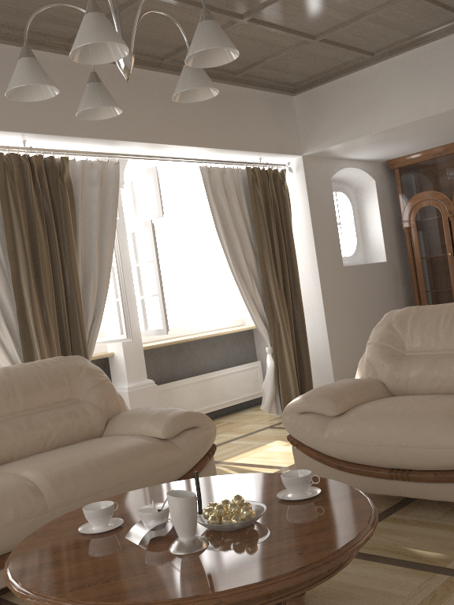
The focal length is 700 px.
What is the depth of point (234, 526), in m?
2.141
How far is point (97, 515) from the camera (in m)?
2.284
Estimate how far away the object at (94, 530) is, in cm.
231.4
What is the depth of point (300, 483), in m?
2.324
